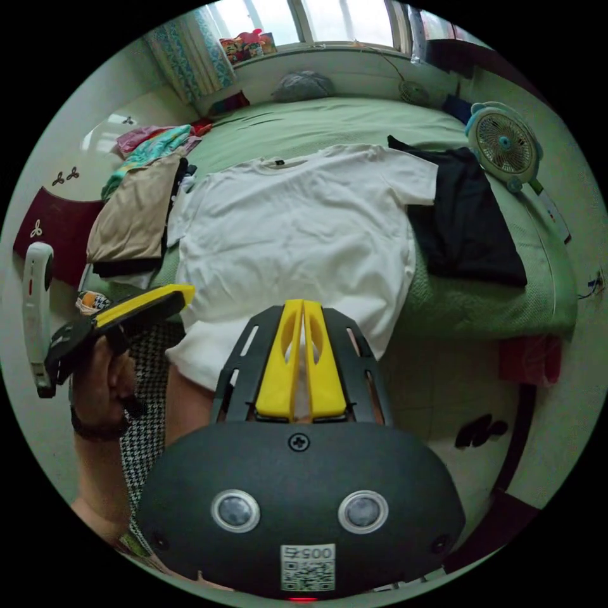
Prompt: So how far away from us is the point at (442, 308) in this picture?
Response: 23.8 centimeters.

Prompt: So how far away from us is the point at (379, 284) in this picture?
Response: 23.8 centimeters.

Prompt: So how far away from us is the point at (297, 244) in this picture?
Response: 28.3 centimeters.

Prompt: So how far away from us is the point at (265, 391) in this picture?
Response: 6.4 centimeters.

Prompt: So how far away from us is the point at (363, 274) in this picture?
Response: 24.9 centimeters.

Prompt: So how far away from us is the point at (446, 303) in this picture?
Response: 23.4 centimeters.

